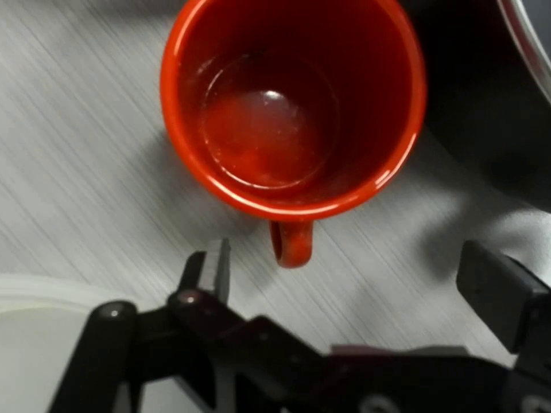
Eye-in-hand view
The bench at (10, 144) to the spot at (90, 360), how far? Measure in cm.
17.4

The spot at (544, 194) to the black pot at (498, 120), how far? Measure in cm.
4.4

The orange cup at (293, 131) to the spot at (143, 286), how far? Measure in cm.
11.7

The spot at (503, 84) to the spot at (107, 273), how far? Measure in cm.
20.0

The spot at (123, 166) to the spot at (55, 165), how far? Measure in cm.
3.5

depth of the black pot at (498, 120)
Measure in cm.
15.7

